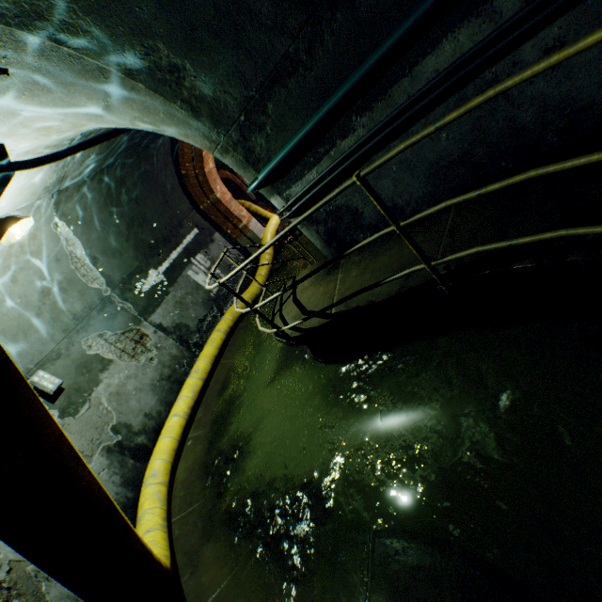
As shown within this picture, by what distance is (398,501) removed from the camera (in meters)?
2.74

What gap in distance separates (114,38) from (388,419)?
14.7 ft

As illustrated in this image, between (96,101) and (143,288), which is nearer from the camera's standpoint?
(96,101)

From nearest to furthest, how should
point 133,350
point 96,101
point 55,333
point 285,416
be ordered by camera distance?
point 96,101
point 285,416
point 55,333
point 133,350

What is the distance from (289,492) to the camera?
12.2 ft

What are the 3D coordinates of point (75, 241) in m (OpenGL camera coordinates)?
(-4.41, 1.17, -5.90)

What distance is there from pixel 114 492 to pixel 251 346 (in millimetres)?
3653

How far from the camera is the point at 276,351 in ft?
21.3

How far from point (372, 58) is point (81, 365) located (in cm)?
641

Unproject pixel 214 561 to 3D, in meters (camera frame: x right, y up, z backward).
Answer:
(-1.02, -3.08, -3.57)

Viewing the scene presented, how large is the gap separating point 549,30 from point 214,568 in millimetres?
5911

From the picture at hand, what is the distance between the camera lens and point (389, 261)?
3535 millimetres

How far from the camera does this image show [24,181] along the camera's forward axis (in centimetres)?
396

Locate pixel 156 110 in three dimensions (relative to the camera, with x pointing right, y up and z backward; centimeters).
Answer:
(-157, 207, -326)

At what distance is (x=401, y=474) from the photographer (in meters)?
2.88

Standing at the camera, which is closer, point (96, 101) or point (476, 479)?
point (476, 479)

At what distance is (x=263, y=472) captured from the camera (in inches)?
169

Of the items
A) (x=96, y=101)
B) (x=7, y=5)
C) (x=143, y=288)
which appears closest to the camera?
(x=7, y=5)

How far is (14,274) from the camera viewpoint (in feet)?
15.8

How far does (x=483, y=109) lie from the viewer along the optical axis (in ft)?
9.00

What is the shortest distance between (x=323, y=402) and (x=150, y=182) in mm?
7078

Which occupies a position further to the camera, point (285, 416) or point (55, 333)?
point (55, 333)

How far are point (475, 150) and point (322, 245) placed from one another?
2162 millimetres
